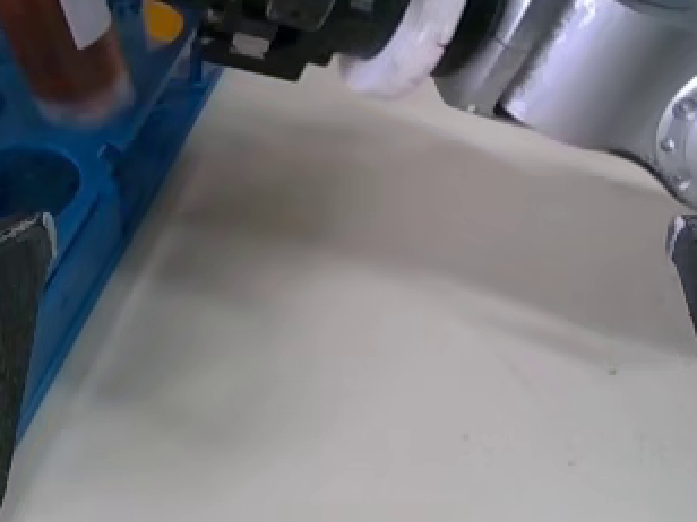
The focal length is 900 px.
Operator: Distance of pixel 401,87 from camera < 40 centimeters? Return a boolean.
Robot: True
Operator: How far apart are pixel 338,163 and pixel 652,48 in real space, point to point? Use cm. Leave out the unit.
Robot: 12.2
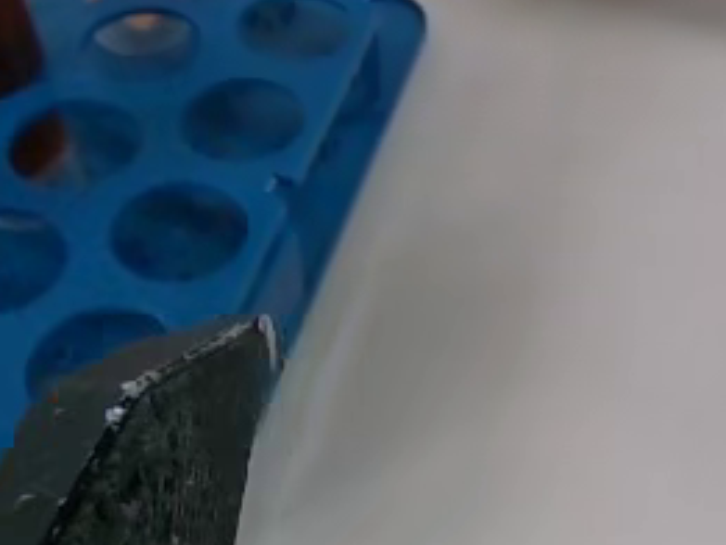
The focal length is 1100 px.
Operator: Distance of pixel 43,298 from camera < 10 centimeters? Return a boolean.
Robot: False
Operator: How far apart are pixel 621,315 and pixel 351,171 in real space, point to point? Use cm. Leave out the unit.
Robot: 8.2
